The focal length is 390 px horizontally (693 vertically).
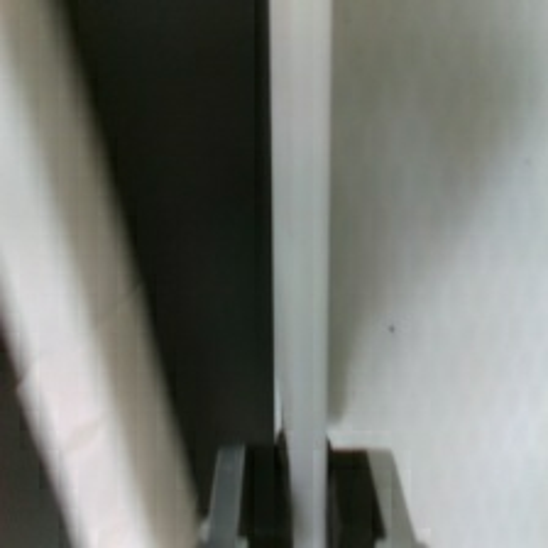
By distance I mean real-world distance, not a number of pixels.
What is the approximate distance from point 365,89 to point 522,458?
8.7 centimetres

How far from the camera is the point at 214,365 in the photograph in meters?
0.133

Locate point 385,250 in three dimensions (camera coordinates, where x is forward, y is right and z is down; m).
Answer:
(0.125, 0.035, -0.003)

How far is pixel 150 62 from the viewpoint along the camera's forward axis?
0.122 metres

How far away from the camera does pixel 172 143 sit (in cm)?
12.5

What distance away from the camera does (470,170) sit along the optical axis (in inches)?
4.67

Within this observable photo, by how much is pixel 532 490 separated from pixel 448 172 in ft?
0.224

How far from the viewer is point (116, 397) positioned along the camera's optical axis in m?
0.116

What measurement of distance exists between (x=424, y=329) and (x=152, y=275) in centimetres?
9.1

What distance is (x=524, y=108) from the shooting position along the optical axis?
0.377 ft

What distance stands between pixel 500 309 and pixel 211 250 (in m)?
0.093

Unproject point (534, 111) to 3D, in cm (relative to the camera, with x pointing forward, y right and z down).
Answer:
(11.5, 7.6, -2.6)

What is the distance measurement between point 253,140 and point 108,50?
48 millimetres

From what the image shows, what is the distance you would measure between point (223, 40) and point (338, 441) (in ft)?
0.303

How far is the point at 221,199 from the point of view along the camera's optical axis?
0.126 m

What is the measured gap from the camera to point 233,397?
5.34 inches

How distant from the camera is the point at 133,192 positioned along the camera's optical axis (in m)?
0.128

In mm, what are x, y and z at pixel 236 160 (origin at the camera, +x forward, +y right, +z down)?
(124, -13, -20)
